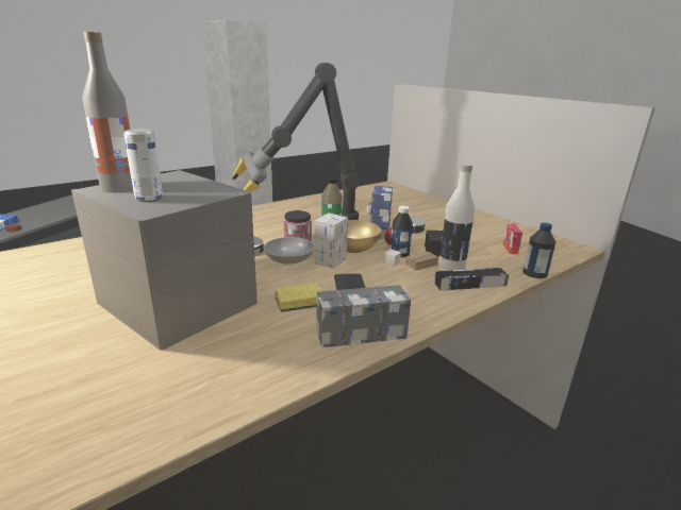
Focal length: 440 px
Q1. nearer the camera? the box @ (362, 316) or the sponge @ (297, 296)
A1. box

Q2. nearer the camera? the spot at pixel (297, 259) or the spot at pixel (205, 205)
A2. spot at pixel (205, 205)

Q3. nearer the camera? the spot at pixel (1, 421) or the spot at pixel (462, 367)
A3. spot at pixel (1, 421)

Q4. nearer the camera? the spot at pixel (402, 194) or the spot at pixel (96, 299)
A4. spot at pixel (96, 299)

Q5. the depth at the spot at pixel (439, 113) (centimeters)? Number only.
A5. 182.6

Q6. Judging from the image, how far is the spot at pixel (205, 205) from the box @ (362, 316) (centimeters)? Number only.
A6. 38.1

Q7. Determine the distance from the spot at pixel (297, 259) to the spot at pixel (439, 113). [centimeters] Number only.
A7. 99.4

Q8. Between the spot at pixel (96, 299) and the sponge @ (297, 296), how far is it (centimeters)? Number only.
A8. 47.0

